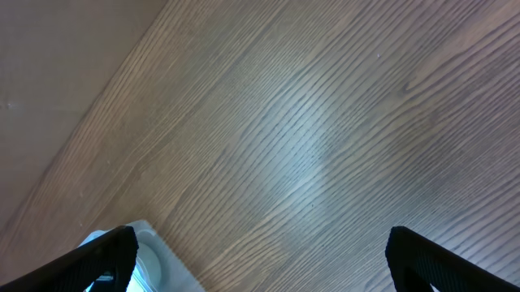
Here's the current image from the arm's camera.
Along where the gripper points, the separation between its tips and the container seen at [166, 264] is 265 millimetres.
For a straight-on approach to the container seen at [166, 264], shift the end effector 164 millimetres left and 317 millimetres down.
